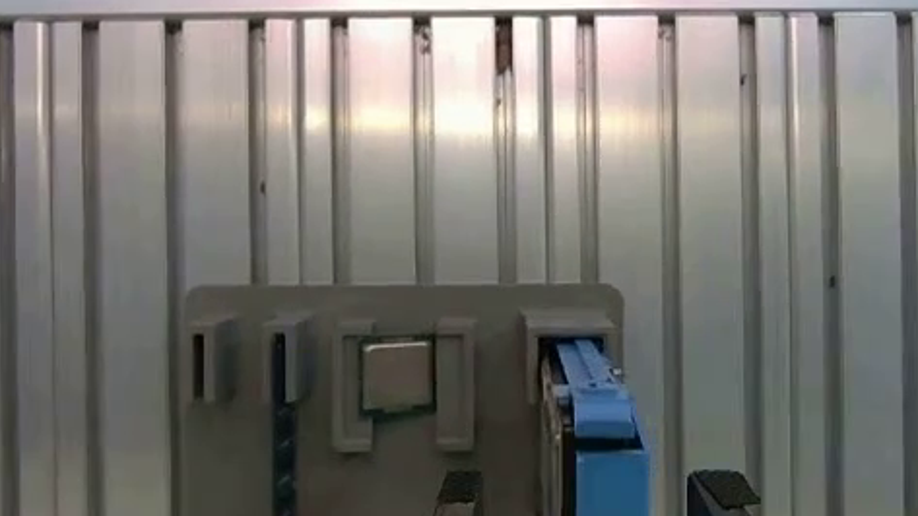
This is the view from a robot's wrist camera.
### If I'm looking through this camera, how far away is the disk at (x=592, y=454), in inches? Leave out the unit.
8.4

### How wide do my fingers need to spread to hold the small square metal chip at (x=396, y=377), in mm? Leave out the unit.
33

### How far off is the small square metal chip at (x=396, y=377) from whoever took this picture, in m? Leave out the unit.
0.355

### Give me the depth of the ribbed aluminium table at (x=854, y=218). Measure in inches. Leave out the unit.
15.0

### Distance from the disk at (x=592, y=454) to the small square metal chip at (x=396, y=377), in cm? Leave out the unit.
16.2

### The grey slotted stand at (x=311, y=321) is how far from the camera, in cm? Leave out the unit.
36.0

